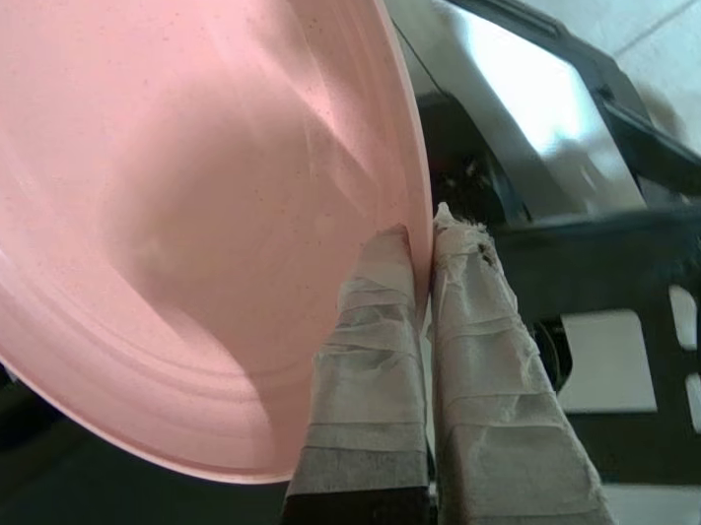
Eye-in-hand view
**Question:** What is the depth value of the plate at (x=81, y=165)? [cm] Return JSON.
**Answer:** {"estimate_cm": 21.2}

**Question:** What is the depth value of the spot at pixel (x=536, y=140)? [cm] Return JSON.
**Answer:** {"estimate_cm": 49.2}

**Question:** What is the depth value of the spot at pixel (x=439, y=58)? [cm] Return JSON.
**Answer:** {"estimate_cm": 48.4}

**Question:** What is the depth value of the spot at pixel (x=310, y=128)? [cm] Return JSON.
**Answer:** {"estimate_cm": 17.3}

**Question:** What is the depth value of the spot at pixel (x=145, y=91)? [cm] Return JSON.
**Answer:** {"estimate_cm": 19.3}

